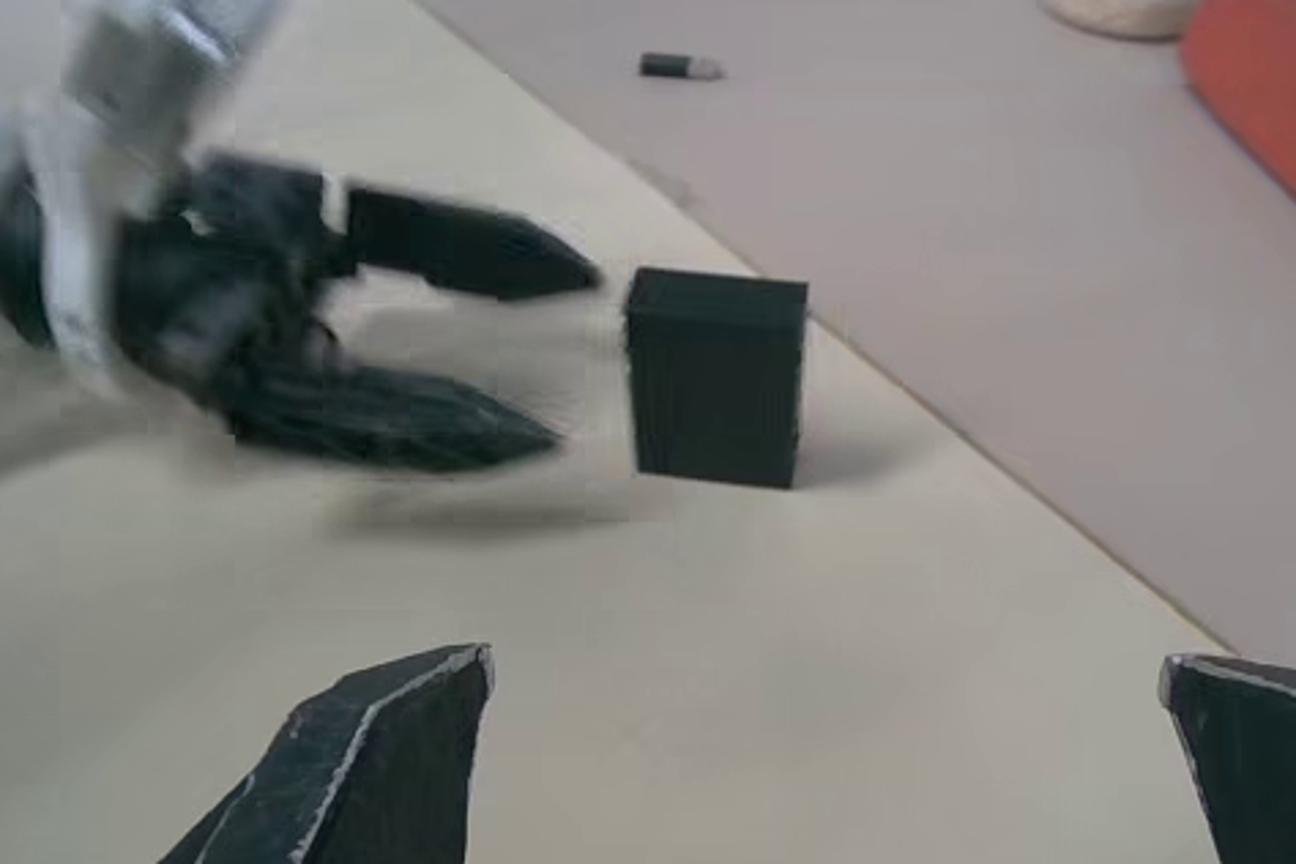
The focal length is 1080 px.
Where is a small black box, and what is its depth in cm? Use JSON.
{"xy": [714, 340], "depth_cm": 25.6}
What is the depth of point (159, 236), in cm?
24.6
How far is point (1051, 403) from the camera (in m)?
0.324
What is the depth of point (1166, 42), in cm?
53.4
